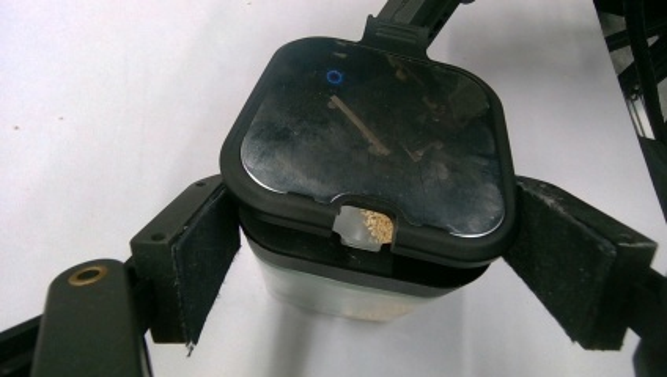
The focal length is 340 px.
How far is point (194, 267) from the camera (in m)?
0.074
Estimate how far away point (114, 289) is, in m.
0.060
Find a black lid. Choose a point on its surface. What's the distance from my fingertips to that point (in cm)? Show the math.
Where the fingertips would meet: pixel (364, 194), depth ≈ 11.2 cm
Black lid: pixel (368, 131), depth ≈ 8.6 cm
Forward = object depth − fingertip depth = 8.6 − 11.2 = -2.6 cm
Right of the fingertips ≈ -0.1 cm
Down from the fingertips ≈ -1.6 cm
Total distance = √(forward² + right² + down²) = √((-2.6)² + (-0.1)² + (-1.6)²) = 3.1 cm
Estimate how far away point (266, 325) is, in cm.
15.5
